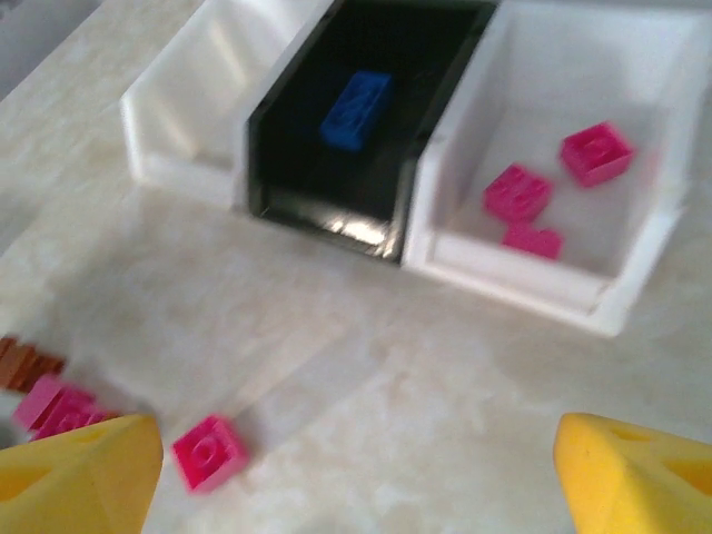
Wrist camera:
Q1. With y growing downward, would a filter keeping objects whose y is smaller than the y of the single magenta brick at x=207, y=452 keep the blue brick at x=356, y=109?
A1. Yes.

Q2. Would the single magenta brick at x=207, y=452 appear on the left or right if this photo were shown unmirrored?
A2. Left.

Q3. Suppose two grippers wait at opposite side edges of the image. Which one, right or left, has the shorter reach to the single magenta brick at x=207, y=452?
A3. Left.

